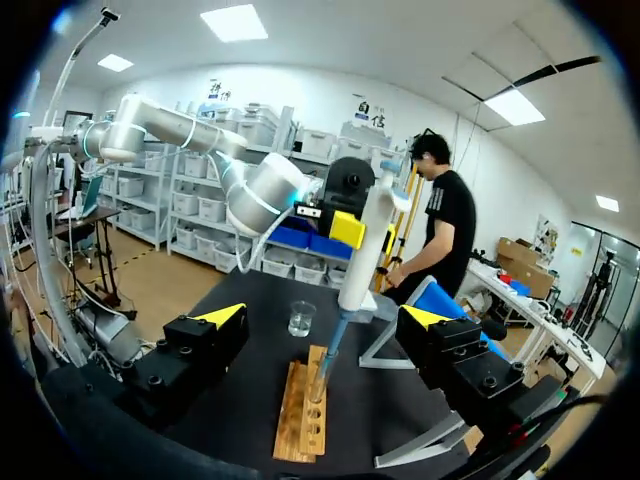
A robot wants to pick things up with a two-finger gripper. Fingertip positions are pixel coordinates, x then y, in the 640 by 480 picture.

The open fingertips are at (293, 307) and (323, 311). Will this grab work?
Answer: No

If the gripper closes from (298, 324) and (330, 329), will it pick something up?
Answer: No

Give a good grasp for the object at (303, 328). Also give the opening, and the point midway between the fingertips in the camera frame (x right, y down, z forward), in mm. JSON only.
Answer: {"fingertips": [[286, 312], [317, 320]], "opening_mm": 86, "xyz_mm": [-62, 222, 535]}

